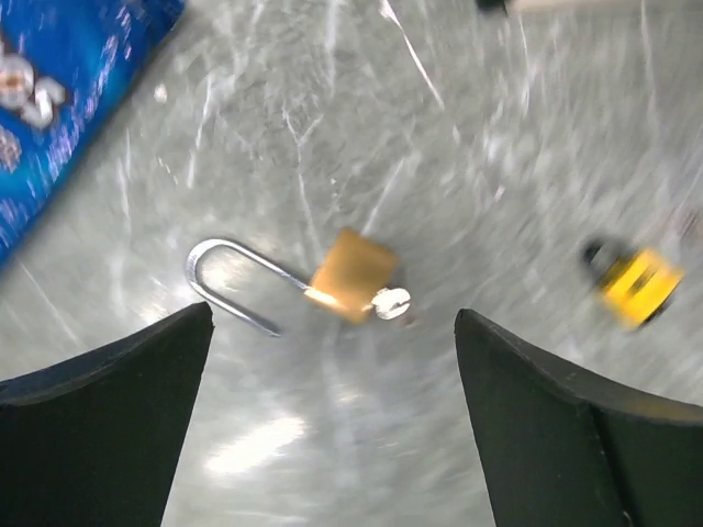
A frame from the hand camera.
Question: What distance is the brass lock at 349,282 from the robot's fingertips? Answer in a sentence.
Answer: Right now, the brass lock at 349,282 is 14.9 cm from the gripper tips.

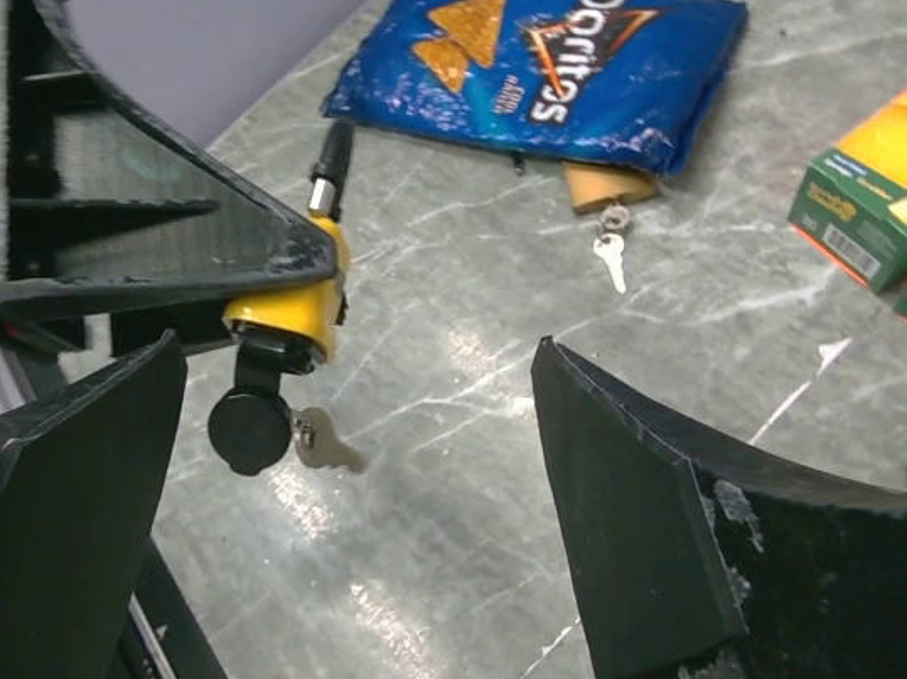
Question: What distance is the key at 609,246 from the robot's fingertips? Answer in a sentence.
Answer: Right now, the key at 609,246 is 36.3 cm from the gripper tips.

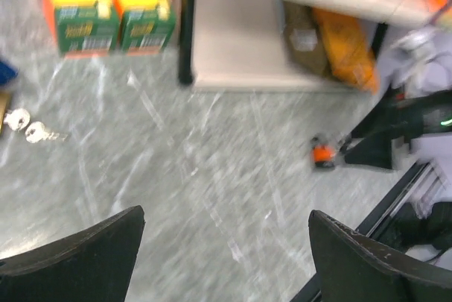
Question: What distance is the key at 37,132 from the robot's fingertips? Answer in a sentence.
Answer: Right now, the key at 37,132 is 31.6 cm from the gripper tips.

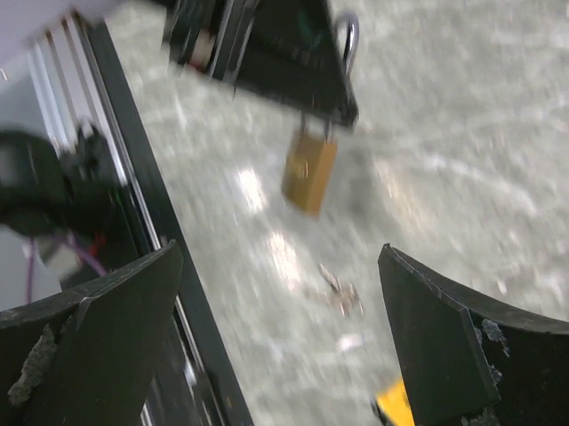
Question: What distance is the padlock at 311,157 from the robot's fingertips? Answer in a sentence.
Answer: Right now, the padlock at 311,157 is 6.5 cm from the gripper tips.

